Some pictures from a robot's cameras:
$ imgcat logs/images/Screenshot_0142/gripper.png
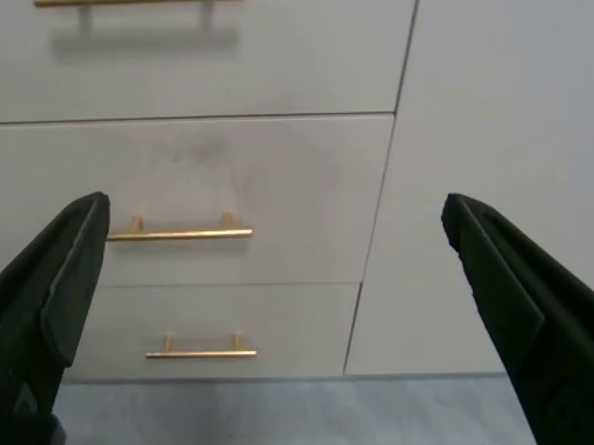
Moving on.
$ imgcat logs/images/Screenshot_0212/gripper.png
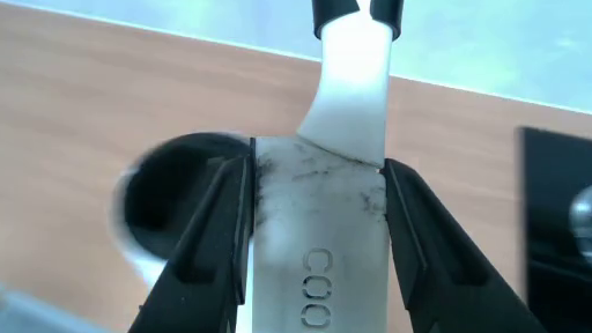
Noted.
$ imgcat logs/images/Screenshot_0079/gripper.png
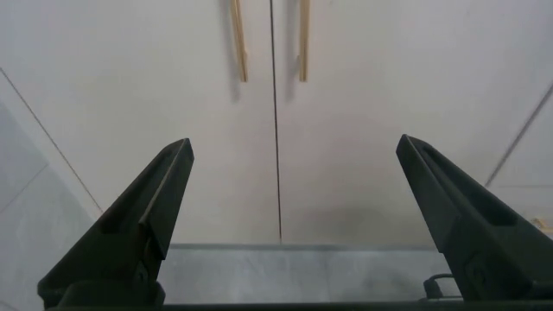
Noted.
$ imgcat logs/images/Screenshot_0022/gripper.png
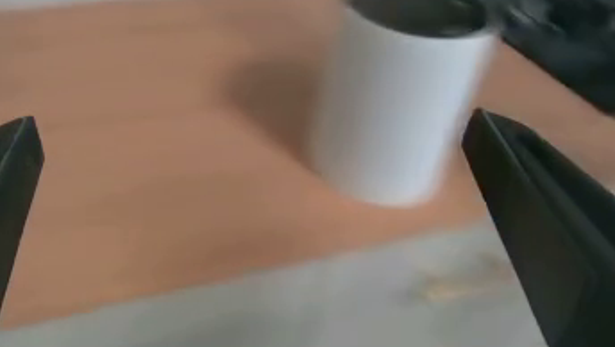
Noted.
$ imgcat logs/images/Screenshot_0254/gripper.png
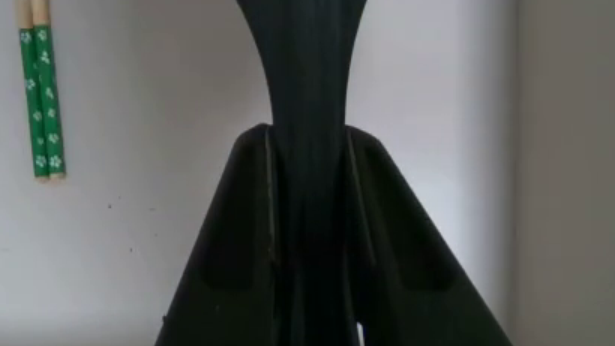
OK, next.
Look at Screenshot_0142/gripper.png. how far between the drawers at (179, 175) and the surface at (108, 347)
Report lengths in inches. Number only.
13.0
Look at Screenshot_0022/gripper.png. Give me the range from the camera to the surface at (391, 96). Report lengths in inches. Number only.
21.1
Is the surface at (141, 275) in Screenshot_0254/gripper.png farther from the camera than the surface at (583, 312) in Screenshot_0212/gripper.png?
No.
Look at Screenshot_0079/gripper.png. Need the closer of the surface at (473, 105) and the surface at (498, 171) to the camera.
surface at (473, 105)
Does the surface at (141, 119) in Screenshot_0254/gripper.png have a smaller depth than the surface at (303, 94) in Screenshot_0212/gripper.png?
Yes.
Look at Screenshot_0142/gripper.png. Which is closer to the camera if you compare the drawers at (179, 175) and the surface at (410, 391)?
drawers at (179, 175)
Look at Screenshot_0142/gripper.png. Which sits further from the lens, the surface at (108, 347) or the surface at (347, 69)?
surface at (108, 347)
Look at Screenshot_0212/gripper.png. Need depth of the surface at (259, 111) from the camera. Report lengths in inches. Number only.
28.3
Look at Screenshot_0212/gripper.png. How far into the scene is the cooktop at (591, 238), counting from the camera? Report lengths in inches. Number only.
20.3
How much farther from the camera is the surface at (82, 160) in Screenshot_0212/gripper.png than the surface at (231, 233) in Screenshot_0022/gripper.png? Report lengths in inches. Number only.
3.7
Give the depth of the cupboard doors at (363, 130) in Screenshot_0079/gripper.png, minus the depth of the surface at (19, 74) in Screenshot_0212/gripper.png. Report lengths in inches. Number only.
-14.0
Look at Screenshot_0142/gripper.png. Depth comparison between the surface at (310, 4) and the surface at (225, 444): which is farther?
surface at (225, 444)
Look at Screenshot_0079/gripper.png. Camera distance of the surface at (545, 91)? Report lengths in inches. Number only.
15.7
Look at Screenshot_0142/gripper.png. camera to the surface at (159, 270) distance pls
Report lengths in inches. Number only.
19.3
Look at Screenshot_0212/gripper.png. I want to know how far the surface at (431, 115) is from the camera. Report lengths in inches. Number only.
26.4
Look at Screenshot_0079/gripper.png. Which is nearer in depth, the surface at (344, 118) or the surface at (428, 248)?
surface at (344, 118)
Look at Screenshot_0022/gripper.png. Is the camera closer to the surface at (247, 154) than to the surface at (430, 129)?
No.
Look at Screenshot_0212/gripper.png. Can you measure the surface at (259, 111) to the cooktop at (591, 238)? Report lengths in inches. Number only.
21.9
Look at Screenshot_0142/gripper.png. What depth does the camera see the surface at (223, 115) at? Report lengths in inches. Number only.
14.5
